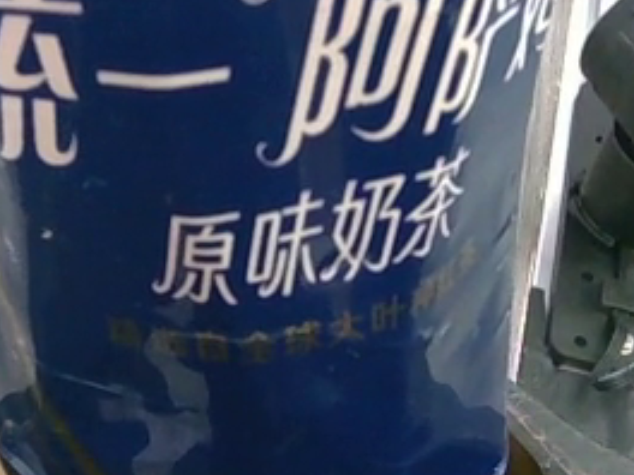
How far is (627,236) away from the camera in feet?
1.57

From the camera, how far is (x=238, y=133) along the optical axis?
0.06 metres

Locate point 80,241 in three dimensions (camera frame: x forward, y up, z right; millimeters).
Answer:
(68, 0, -17)

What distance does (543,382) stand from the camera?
0.45 m

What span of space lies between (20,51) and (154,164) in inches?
0.44

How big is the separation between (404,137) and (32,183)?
0.03m

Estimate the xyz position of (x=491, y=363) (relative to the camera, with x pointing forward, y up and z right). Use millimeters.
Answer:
(88, -12, 16)

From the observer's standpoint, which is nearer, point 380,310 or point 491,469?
point 380,310

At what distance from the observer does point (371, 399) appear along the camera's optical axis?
0.258 feet

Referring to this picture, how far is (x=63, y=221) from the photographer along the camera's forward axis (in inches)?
2.66

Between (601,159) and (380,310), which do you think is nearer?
(380,310)

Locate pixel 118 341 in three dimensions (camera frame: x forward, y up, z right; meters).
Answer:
(0.073, -0.008, -0.016)

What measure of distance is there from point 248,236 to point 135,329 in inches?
0.50

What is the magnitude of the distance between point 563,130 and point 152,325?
1.680 feet

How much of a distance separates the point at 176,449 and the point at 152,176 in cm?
2.7

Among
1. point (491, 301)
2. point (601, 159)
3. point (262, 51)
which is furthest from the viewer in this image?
point (601, 159)

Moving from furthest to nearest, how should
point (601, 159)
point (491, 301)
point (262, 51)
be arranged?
point (601, 159)
point (491, 301)
point (262, 51)

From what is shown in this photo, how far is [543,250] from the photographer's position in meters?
0.50

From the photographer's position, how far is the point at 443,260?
7.4cm

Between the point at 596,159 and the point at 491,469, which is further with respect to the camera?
the point at 596,159

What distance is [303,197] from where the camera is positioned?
0.216 feet

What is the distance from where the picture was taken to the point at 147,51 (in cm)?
5.9

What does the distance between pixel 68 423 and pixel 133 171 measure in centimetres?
2.8
